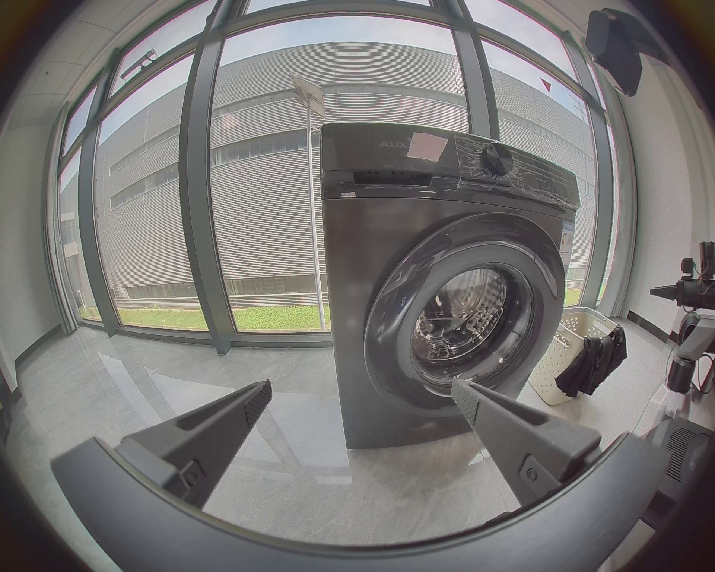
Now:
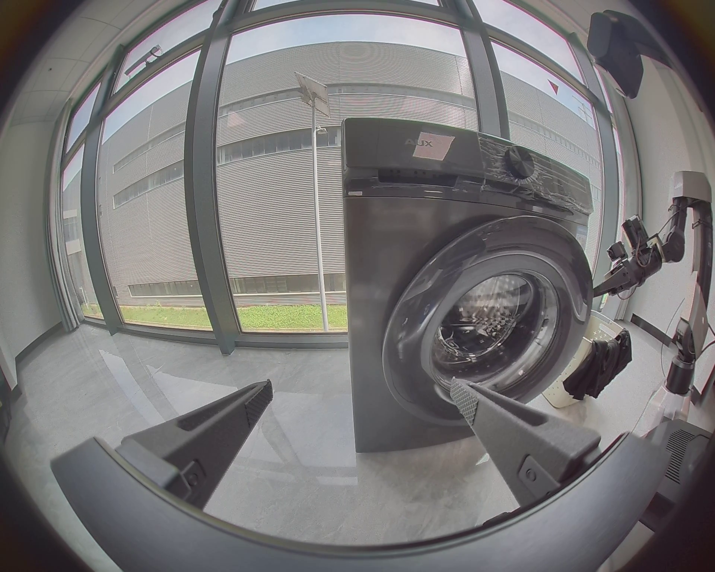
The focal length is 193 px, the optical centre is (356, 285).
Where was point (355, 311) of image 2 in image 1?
[337, 309]
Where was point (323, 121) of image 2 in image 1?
[318, 122]
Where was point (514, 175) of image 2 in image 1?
[492, 172]
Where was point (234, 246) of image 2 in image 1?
[230, 247]
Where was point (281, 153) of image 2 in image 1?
[277, 154]
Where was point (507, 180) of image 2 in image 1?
[484, 177]
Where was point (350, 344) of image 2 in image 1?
[334, 340]
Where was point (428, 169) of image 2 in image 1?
[404, 169]
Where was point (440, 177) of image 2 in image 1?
[417, 177]
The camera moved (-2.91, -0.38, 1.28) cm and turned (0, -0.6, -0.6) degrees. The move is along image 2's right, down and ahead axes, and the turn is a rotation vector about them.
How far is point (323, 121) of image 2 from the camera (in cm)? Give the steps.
In image 1: (318, 122)
Lens distortion: too large to triangulate
Depth by eye ≈ 71.8 cm
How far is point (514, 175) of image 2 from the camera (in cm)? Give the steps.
In image 1: (492, 172)
Lens distortion: too large to triangulate
Depth by eye ≈ 23.1 cm
